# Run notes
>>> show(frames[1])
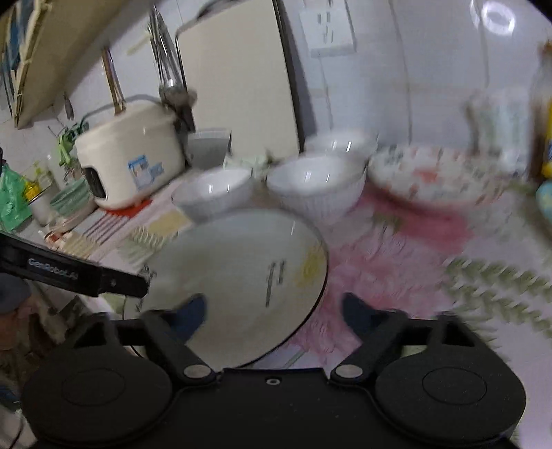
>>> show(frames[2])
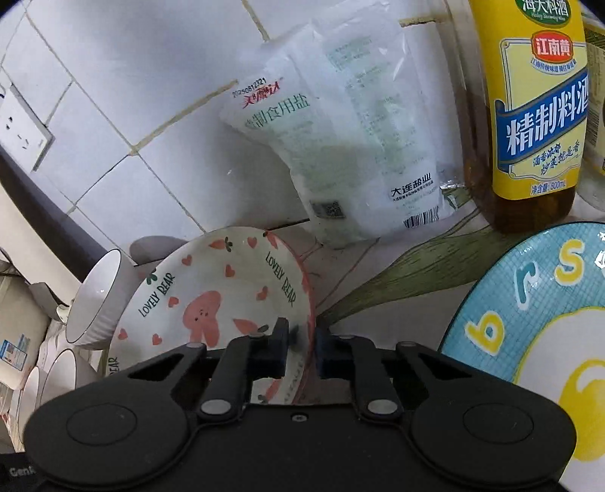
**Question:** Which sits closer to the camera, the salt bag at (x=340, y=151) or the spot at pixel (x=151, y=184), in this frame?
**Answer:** The salt bag at (x=340, y=151).

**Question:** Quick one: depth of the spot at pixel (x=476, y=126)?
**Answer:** 129 mm.

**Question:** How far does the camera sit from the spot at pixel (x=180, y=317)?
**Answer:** 234 mm.

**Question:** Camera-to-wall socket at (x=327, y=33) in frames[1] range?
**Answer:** 334 mm.

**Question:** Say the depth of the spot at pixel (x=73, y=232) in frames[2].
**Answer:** 308 mm.

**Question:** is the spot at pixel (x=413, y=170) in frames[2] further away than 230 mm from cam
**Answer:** No.

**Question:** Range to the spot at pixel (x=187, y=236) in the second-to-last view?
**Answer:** 304 mm.

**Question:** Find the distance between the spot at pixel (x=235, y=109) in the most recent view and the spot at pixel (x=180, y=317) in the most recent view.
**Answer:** 179 mm.

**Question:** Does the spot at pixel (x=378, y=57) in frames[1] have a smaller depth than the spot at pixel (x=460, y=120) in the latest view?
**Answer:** No.

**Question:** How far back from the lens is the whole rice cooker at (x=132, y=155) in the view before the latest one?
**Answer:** 478 mm.

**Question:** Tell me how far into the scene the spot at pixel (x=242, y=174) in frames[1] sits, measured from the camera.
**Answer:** 363 mm.

